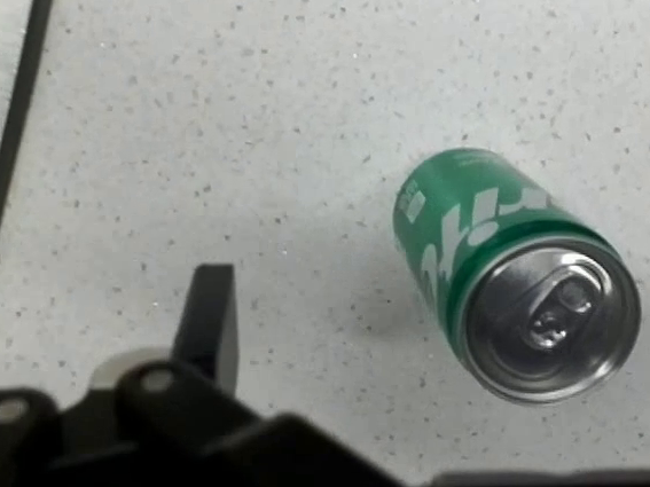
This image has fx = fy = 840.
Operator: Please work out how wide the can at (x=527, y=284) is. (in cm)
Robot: 5.1
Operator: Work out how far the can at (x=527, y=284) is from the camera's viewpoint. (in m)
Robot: 0.243
